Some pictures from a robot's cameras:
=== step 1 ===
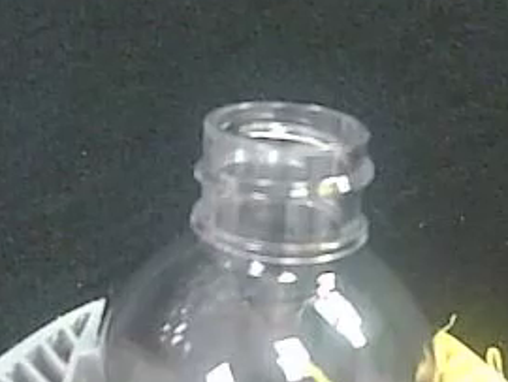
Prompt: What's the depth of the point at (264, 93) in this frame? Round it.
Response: 24 cm.

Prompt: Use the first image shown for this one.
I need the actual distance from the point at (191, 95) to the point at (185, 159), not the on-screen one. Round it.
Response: 2 cm.

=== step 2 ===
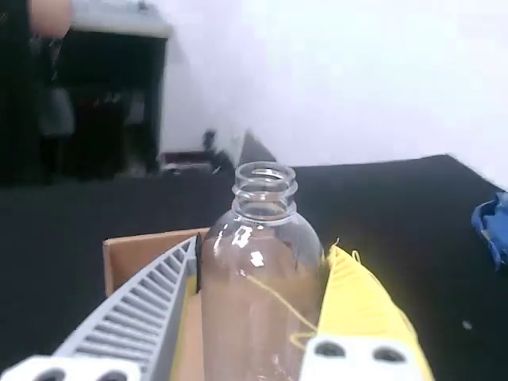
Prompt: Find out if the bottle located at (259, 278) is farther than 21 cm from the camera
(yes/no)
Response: No.

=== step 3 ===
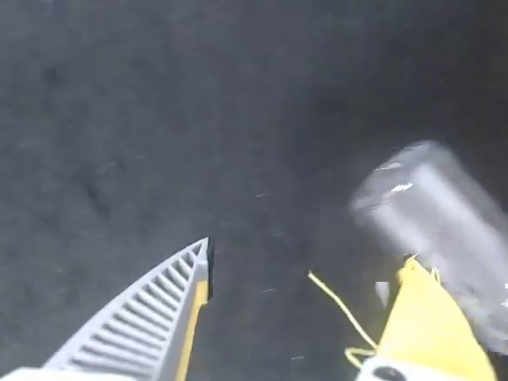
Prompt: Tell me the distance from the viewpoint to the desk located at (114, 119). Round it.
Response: 19 cm.

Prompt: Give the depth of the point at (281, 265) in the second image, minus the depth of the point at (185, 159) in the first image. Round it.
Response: -13 cm.

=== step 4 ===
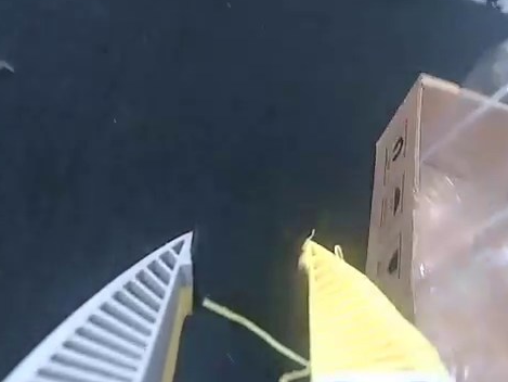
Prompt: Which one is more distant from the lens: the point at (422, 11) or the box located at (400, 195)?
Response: The point at (422, 11).

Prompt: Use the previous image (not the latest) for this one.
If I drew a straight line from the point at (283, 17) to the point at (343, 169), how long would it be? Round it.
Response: 7 cm.

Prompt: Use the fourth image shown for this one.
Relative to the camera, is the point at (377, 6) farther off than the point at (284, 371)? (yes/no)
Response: Yes.

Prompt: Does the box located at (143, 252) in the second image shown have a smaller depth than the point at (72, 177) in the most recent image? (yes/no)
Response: No.

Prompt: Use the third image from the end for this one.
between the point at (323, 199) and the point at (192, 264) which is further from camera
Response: The point at (323, 199).

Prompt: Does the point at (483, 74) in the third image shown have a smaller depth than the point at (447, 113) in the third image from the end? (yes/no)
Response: Yes.

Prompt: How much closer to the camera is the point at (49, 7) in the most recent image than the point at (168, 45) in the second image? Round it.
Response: 122 cm.

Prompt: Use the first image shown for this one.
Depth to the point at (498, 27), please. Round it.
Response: 24 cm.

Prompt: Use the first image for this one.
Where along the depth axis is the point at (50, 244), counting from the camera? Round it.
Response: 24 cm.

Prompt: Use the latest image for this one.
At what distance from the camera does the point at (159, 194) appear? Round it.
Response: 23 cm.

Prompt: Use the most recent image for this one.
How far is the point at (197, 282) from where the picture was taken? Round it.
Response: 21 cm.

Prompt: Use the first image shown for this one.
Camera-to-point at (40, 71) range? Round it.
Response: 25 cm.

